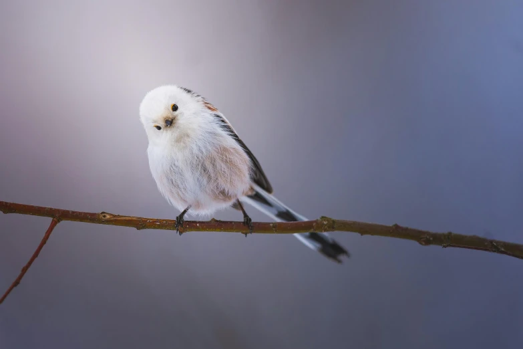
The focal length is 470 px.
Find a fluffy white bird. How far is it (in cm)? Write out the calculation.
Pixel: (210, 163)
Edges: (141, 105), (340, 261)
Apparent size = √((340 - 141)² + (261 - 105)²) = 253 px
Real size ≈ 11.5 cm
Depth = focal length × real size / apparent size = 470 × 11.5 / 253 = 21.4 cm
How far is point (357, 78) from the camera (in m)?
0.259
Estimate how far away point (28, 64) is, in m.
0.221
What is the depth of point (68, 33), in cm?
22.2
